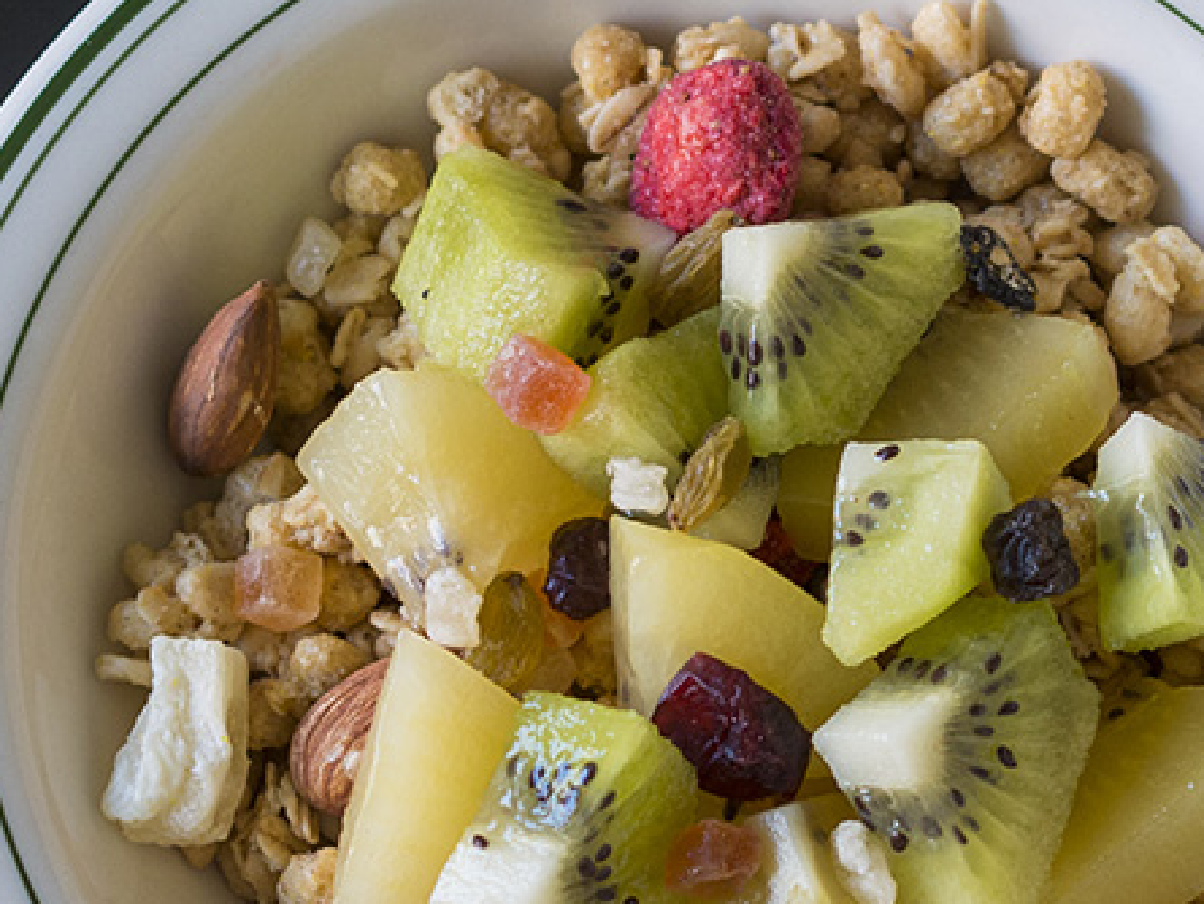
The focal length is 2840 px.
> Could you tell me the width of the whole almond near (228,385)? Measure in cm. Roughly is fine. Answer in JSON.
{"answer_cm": 1}
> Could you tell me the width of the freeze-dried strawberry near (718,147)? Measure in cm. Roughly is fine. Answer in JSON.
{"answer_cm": 2}
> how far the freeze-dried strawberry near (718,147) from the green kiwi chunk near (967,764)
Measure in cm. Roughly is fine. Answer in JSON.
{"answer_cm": 7}
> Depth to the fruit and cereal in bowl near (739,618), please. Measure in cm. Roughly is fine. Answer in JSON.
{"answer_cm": 28}
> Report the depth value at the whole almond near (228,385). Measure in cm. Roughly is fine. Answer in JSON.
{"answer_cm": 30}
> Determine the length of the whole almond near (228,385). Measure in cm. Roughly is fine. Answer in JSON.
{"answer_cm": 2}
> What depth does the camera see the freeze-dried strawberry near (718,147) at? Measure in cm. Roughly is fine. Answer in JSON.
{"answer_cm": 29}
